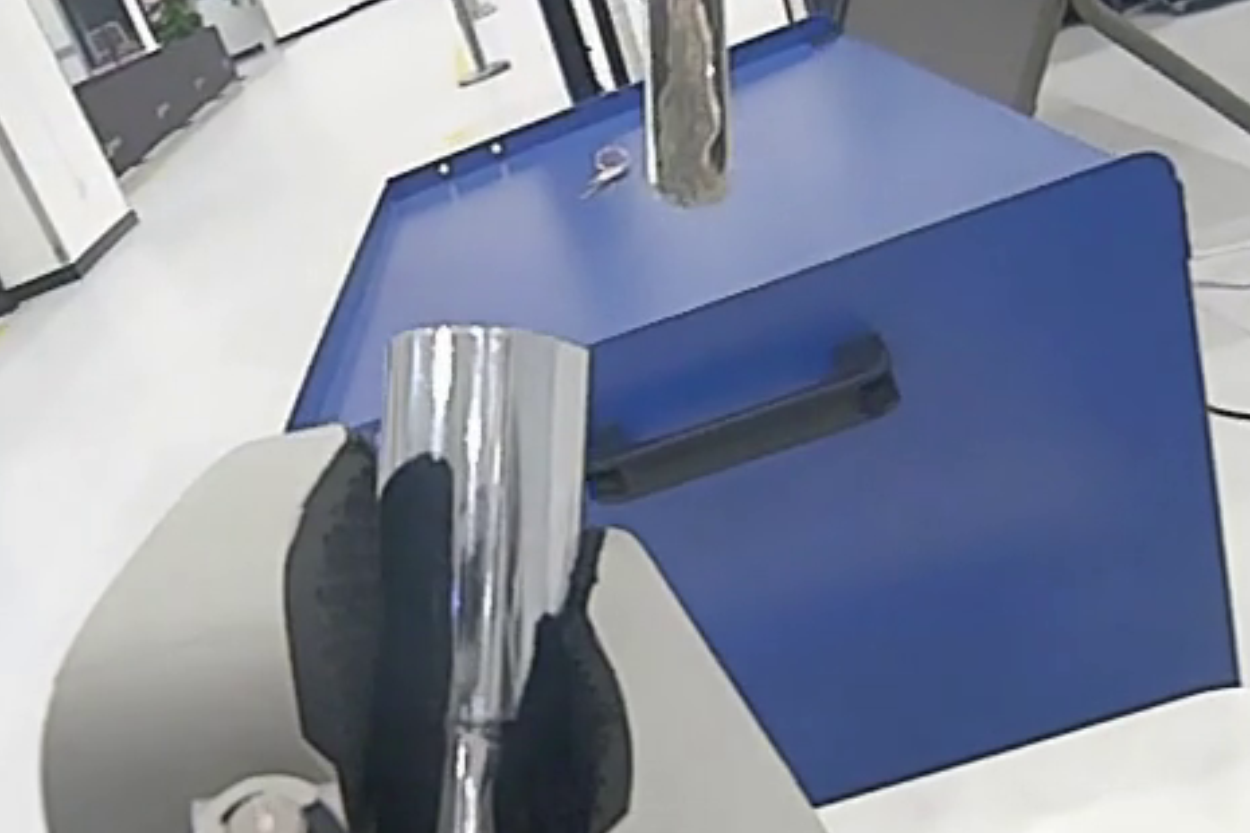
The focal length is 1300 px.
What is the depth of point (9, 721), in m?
2.43
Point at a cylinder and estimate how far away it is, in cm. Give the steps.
Position in the image: (487, 412)
Endpoints: (390, 611), (551, 618)
Size in pixels = √((551 - 390)² + (618 - 611)²) = 161 px
Real size ≈ 1.5 cm
Depth = focal length × real size / size in pixels = 1300 × 1.5 / 161 = 12.1 cm
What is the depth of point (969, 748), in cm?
63.9
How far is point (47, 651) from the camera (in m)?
2.66
